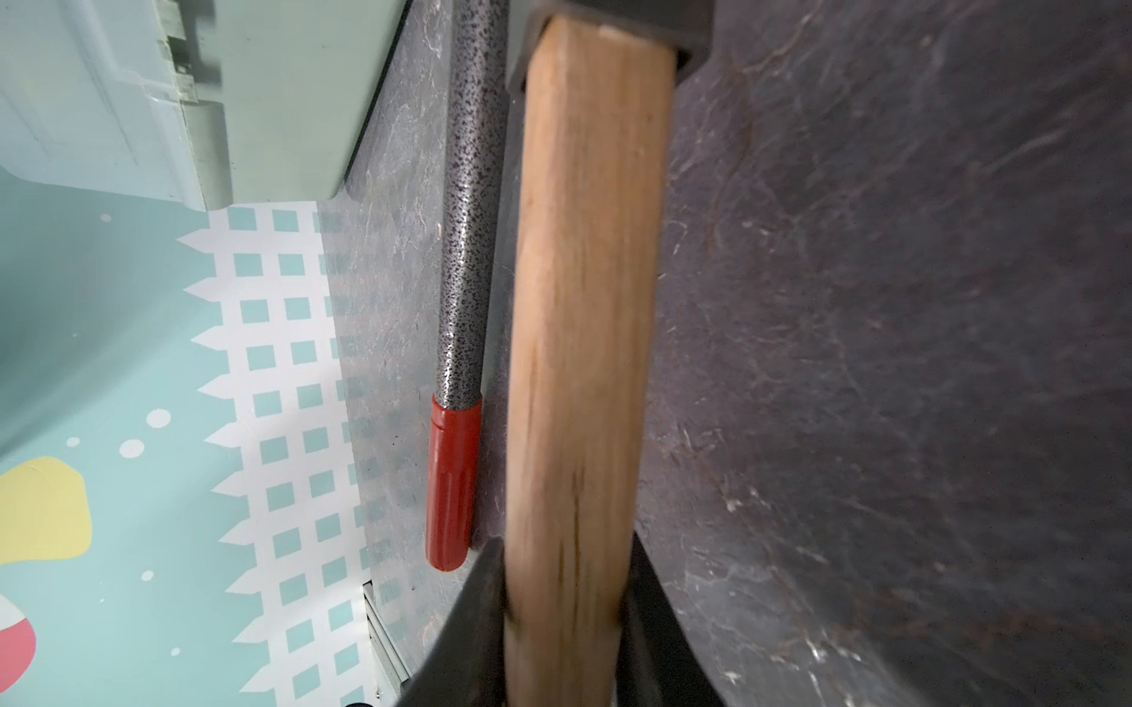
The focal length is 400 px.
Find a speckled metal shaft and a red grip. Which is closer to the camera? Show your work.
Speckled metal shaft: pixel (477, 99), depth: about 13.9 cm
Red grip: pixel (454, 440), depth: about 19.7 cm
Depths: 13.9 < 19.7
Answer: speckled metal shaft
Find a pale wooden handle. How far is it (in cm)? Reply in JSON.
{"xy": [599, 77], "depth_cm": 5.7}
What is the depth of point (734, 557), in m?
0.107
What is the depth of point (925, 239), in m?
0.070
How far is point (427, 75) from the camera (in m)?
0.219
